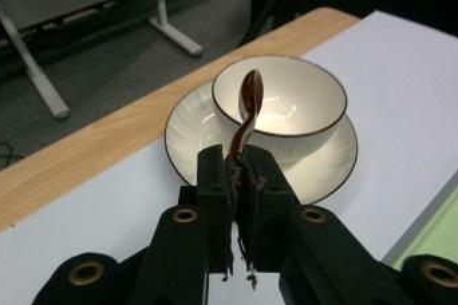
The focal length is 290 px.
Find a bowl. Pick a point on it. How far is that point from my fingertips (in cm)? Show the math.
Where the fingertips would meet: pixel (229, 180), depth: about 11.4 cm
Bowl: pixel (283, 100), depth: about 29.3 cm
Ahead = object depth - fingertip depth = 29.3 - 11.4 = 17.9 cm
Right of the fingertips: about 6.9 cm
Down from the fingertips: about -6.8 cm
Total distance = sqrt(ahead^2 + right^2 + down^2) = sqrt(17.9^2 + 6.9^2 + (-6.8)^2) = 20.4 cm
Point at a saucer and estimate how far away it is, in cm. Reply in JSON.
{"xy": [323, 171], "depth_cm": 26.3}
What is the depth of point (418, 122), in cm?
32.3
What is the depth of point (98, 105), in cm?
134.7
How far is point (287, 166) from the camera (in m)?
0.274
